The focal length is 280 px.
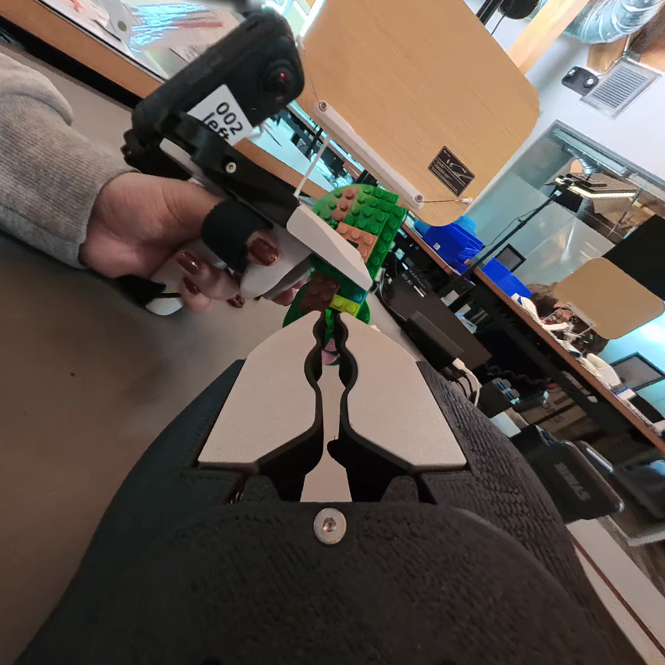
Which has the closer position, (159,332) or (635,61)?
(159,332)

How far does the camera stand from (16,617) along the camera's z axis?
86 mm

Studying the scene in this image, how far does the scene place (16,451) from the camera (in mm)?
109

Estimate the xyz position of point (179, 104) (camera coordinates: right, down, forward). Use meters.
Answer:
(-0.091, -0.135, 0.165)

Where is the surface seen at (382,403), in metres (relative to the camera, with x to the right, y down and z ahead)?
(0.014, 0.020, 0.080)

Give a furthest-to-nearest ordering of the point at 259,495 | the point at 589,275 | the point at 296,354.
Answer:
1. the point at 589,275
2. the point at 296,354
3. the point at 259,495

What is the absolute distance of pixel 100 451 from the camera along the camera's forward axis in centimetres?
12.5

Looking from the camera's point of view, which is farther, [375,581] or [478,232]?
[478,232]

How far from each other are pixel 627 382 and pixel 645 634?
92.42 inches

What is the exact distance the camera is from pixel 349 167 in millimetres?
2111

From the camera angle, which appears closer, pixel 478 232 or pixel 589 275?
pixel 589 275

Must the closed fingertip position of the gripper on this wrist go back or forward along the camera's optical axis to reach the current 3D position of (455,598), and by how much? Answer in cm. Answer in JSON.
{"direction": "back", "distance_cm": 10.3}

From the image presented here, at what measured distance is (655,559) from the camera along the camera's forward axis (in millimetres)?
2927

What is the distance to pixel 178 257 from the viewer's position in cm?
15.9

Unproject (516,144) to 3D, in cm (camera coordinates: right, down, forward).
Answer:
(28.7, -29.4, 43.5)

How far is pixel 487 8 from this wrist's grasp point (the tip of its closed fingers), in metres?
0.84

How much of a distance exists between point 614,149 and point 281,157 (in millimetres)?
3924

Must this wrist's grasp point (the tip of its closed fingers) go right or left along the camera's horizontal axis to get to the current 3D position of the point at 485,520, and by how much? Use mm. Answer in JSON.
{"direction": "right", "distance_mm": 30}

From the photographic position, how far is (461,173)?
444mm

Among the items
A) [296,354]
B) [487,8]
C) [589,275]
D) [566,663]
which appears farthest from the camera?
[589,275]

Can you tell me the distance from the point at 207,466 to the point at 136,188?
153mm

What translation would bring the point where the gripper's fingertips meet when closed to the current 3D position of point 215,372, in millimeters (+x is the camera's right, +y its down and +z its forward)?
(-79, 35, 47)

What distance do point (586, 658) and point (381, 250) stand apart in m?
0.16

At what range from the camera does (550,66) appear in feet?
9.97

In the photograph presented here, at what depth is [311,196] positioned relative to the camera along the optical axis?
2.237 feet

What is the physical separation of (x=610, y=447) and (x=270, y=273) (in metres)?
4.94

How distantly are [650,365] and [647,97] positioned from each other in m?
2.68
